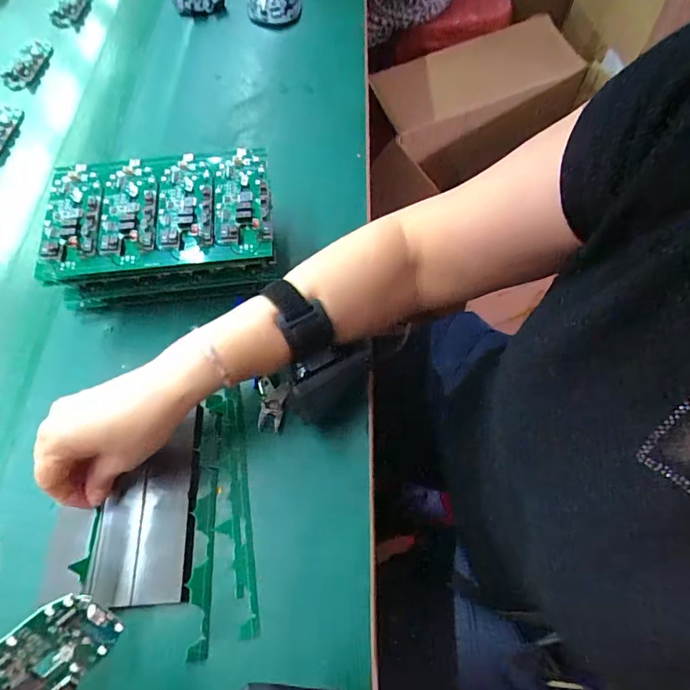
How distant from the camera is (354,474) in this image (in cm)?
38.8

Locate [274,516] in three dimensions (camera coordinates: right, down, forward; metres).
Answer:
(-0.055, 0.133, 0.366)

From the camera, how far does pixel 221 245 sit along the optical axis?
15.28 inches

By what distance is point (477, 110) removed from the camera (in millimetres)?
1109

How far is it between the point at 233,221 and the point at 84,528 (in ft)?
0.876

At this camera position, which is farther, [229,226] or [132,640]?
[229,226]

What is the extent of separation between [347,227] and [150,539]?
0.815m

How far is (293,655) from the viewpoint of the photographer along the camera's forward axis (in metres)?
0.322

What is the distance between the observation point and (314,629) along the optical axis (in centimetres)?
33.3

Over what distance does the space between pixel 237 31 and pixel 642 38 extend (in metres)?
0.976

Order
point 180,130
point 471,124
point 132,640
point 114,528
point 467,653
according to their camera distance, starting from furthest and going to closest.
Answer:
point 471,124, point 180,130, point 467,653, point 114,528, point 132,640

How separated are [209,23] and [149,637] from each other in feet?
2.459

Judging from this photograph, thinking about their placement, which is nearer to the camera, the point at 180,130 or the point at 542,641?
the point at 542,641

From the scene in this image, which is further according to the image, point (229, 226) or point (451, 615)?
point (451, 615)

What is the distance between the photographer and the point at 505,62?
1.203 meters

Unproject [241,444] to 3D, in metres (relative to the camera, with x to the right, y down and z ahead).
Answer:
(-0.085, 0.081, 0.385)

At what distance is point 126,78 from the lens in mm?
728

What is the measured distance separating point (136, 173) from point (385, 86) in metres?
0.835

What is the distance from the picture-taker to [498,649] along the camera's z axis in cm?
44.4

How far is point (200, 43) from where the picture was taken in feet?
2.272

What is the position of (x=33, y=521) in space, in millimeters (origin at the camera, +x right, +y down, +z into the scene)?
(-244, 138, 369)

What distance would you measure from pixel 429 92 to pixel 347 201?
361 millimetres

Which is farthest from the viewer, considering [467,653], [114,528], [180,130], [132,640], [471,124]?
[471,124]
